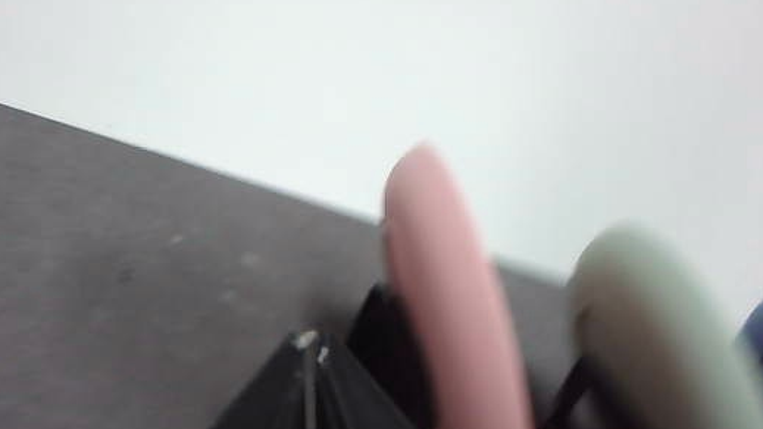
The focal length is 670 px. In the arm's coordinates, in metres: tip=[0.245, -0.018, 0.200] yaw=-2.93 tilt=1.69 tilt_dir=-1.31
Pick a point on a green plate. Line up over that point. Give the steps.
Green plate: at (684, 385)
Where the gripper would land: below the picture
Error right in the picture ≈ 0.208 m
Error up in the picture ≈ 0.184 m
Picture right, in the arm's axes = (cos(yaw), sin(yaw)) = (cos(-2.93), sin(-2.93)) = (-0.978, -0.210)
Picture up, in the arm's axes = (-sin(yaw), cos(yaw)) = (0.210, -0.978)
Move = error right * picture right + error up * picture up = 0.208 * (-0.978, -0.210) + 0.184 * (0.210, -0.978) = (-0.165, -0.224) m
New position = tip + move = (0.245, -0.018) + (-0.165, -0.224) = (0.080, -0.242) m
Distance to move = sqrt((-0.165)^2 + (-0.224)^2) = 0.278 m
Already lined up (within 0.02 m)? 0.278 >= 0.02, so no
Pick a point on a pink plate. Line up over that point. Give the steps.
Pink plate: at (460, 325)
Where the gripper would land: below the picture
Error right in the picture ≈ 0.080 m
Error up in the picture ≈ 0.147 m
Picture right, in the arm's axes = (cos(yaw), sin(yaw)) = (cos(-2.93), sin(-2.93)) = (-0.978, -0.210)
Picture up, in the arm's axes = (-sin(yaw), cos(yaw)) = (0.210, -0.978)
Move = error right * picture right + error up * picture up = 0.080 * (-0.978, -0.210) + 0.147 * (0.210, -0.978) = (-0.047, -0.161) m
New position = tip + move = (0.245, -0.018) + (-0.047, -0.161) = (0.198, -0.179) m
Distance to move = sqrt((-0.047)^2 + (-0.161)^2) = 0.168 m
Already lined up (within 0.02 m)? 0.168 >= 0.02, so no
